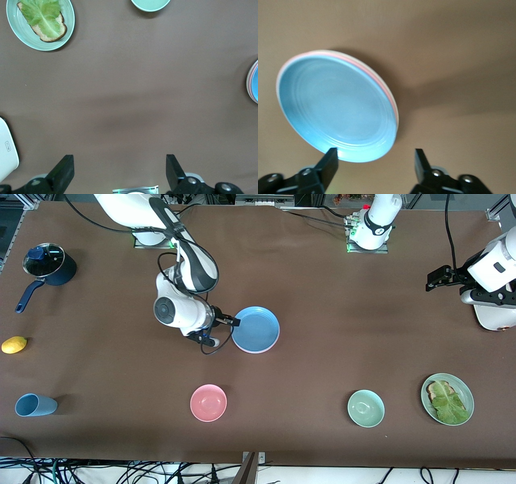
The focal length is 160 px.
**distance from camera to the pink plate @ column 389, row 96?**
~20.5 cm.

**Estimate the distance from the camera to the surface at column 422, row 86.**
~21.9 cm.

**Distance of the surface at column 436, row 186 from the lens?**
~9.4 cm.

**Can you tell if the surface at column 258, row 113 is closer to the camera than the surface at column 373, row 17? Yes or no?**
No.

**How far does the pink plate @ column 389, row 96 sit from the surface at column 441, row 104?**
~8.0 cm.

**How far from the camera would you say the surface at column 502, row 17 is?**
~15.8 cm.

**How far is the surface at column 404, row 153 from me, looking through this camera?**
~29.8 cm.

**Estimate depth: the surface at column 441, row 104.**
~22.6 cm.

